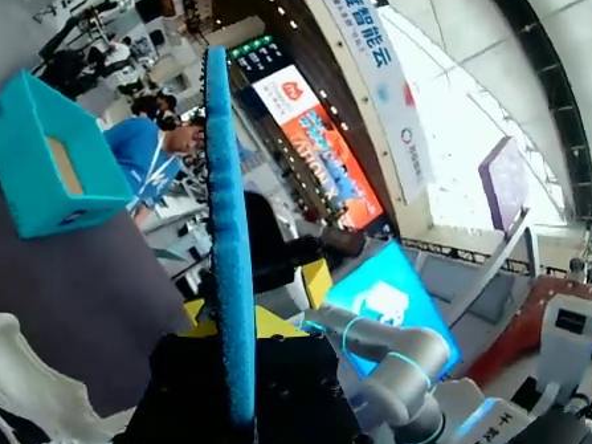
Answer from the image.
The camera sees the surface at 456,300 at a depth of 2051 millimetres.
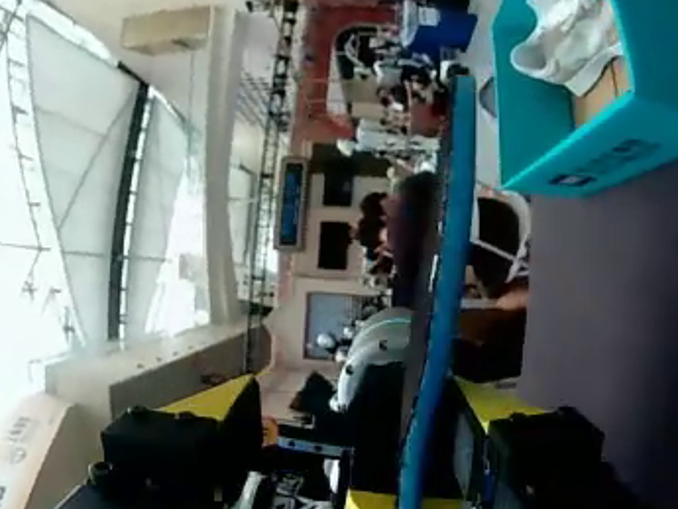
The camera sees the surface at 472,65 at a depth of 4066 millimetres.
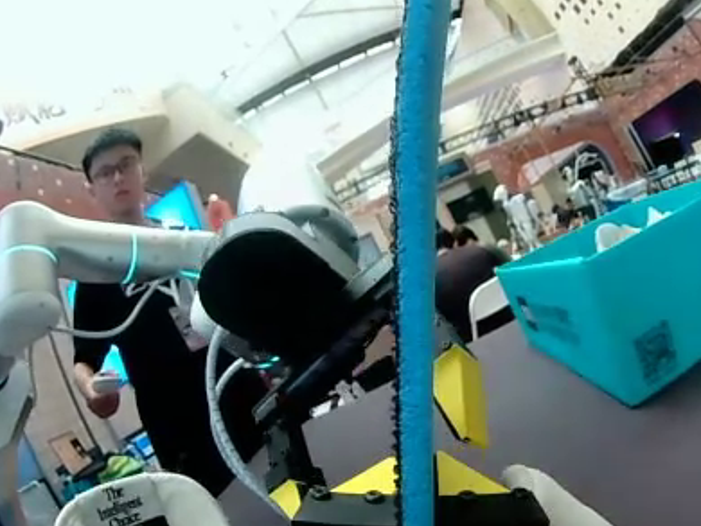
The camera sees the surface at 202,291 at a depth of 195 millimetres.
